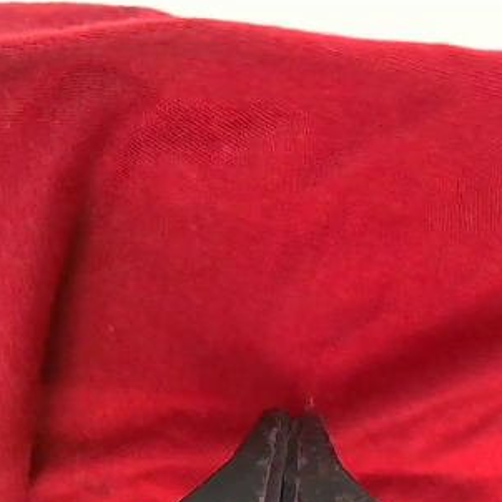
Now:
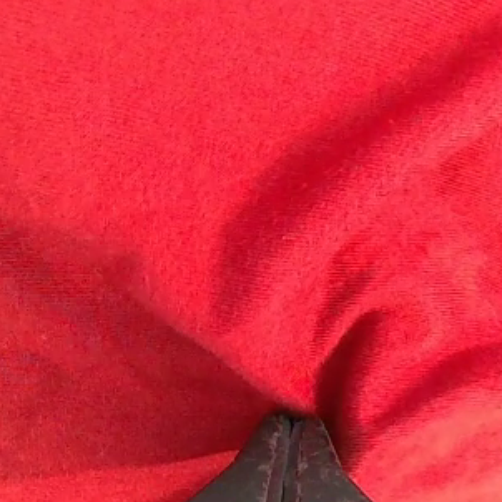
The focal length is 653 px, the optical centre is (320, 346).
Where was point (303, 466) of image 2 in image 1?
on the gripper
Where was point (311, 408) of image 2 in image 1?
moved
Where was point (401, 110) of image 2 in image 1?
out of view
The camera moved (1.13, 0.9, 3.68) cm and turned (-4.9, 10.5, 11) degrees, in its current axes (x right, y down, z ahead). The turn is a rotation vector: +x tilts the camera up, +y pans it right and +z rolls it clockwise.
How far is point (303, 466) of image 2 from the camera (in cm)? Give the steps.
Same point in image 1: it moves with the camera, so can't triangulate
Depth ≈ 10.4 cm
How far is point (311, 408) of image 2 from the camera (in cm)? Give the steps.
Same point in image 1: it moved, so can't triangulate
Depth ≈ 14.6 cm
